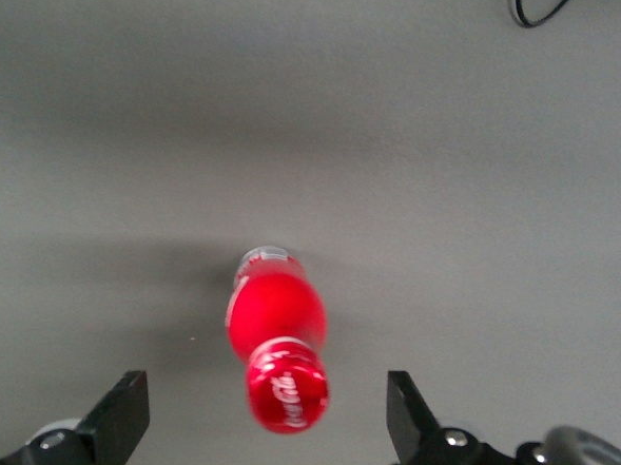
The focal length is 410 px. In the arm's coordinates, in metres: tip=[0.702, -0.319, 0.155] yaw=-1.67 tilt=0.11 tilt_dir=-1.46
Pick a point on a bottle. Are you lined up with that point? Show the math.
Bottle: pixel (275, 322)
Where the gripper would land: (262, 378)
Error right in the picture ≈ 0.006 m
Error up in the picture ≈ 0.016 m
Picture right, in the arm's axes = (cos(yaw), sin(yaw)) = (cos(-1.67), sin(-1.67)) = (-0.099, -0.995)
Picture up, in the arm's axes = (-sin(yaw), cos(yaw)) = (0.995, -0.099)
Move = error right × picture right + error up × picture up = 0.006 × (-0.099, -0.995) + 0.016 × (0.995, -0.099) = (0.015, -0.008) m
Target = tip + move = (0.702, -0.319) + (0.015, -0.008) = (0.717, -0.327) m
Distance to move = √(0.015² + (-0.008)²) = 0.017 m
Lined up (within 0.02 m)? 0.017 < 0.02, so yes
